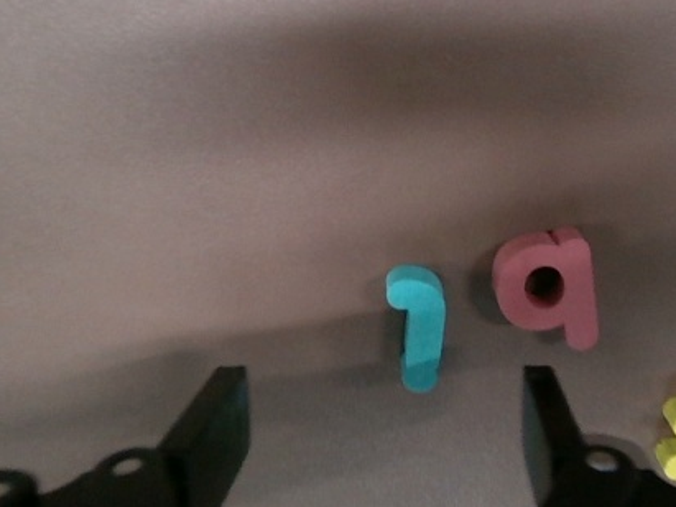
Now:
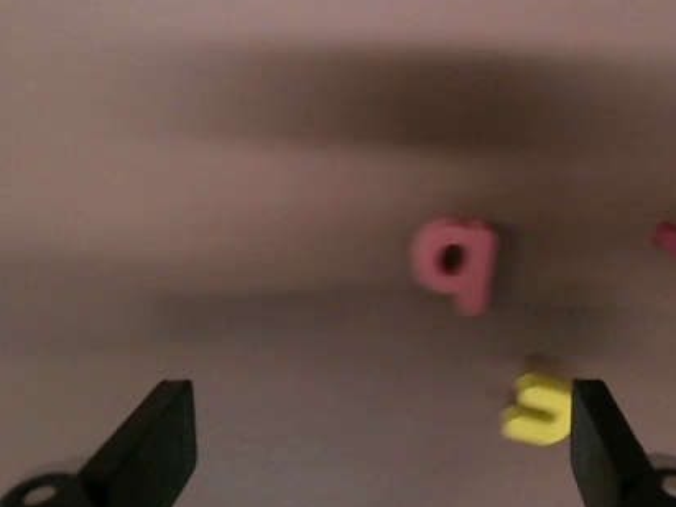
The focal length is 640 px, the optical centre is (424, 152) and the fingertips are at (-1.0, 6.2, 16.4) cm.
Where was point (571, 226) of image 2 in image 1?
out of view
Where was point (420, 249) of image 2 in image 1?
[505, 283]
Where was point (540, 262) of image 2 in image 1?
[656, 258]
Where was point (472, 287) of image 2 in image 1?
[579, 312]
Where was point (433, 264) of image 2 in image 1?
[526, 297]
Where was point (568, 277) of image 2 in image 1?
out of view
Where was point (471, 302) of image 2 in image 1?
[582, 330]
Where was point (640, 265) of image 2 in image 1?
out of view
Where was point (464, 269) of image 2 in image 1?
[563, 293]
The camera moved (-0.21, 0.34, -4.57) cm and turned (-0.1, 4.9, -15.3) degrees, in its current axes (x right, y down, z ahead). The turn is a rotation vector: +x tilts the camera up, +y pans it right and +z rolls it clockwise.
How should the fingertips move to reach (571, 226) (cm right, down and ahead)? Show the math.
Match in image 1: out of view, so can't triangulate
Depth ≈ 21.7 cm
Right of the camera = (x - centre x) · depth / focal length = (571 - 424) · 21.7 / 640 = 5.0 cm
Down from the camera = (y - centre y) · depth / focal length = (226 - 152) · 21.7 / 640 = 2.5 cm
From the fingertips = (right, down, depth) - fingertips = (5.0, 2.5, 21.7) - (-1.0, 6.2, 16.4) = (6.0, -3.7, 5.3) cm
Between the fingers? no
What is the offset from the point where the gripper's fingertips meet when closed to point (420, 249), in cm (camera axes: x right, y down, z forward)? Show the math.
Match in image 1: (505, 283)
Lens distortion: small
Corrected for the turn = (505, 283) rotated by (0.1, -4.9, 15.3) degrees = (413, 291)
Parallax in y = 291 - 249 = 42 px
Pixels from centre = 291 - 152 = 139 px
Depth = (focal length · move down - pixels from centre · move ahead) / parallax = (640 · 0.34 - 139 · (-4.57)) / 42 = (217.6 - (-635.23)) / 42 = 852.83 / 42 = 20.3 cm
Right of the camera = (x - centre x) · depth / focal length = (420 - 424) · 20.3 / 640 = -0.1 cm
Down from the camera = (y - centre y) · depth / focal length = (249 - 152) · 20.3 / 640 = 3.1 cm
From the fingertips = (right, down, depth) - fingertips = (-0.1, 3.1, 20.3) - (-1.0, 6.2, 16.4) = (0.9, -3.1, 3.9) cm
Between the fingers? no
